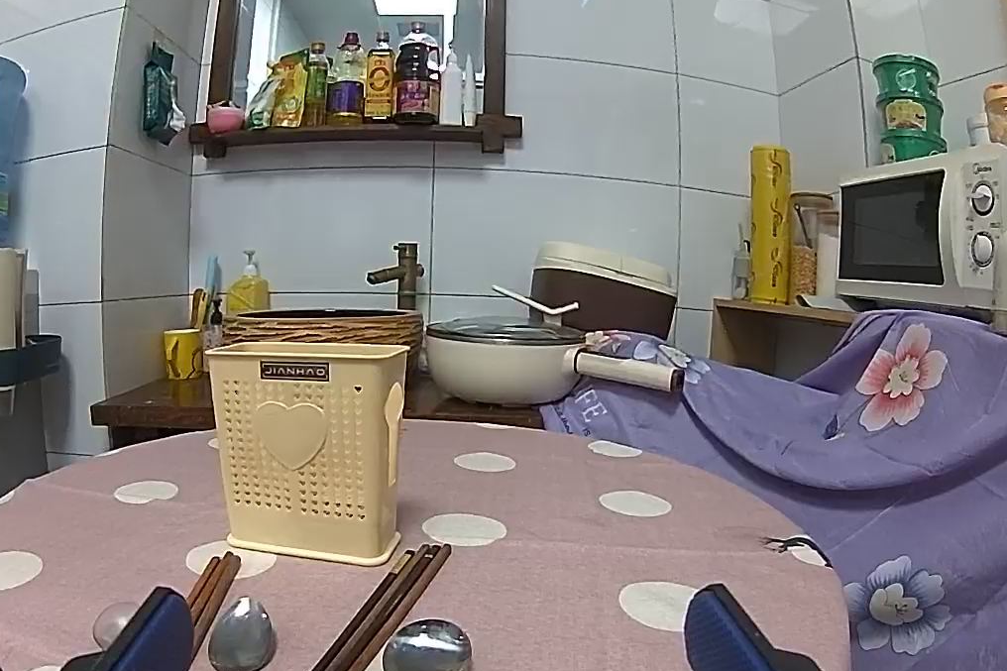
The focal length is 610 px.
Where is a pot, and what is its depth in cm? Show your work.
Position in the image: (483, 360)
Opposite edges: (427, 362), (648, 362)
Span in pixels = 648 - 427 = 221 px
Actual span: about 36.8 cm
Depth = focal length * actual span / span in pixels = 610 * 36.8 / 221 = 101.6 cm
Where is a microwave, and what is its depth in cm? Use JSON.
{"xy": [923, 226], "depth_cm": 72.3}
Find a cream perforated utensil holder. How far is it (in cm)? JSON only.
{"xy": [306, 418], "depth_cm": 42.3}
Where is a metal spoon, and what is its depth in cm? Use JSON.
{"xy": [240, 637], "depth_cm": 31.1}
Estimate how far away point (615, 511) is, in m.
0.550
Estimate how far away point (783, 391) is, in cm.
87.0
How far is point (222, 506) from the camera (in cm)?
54.5
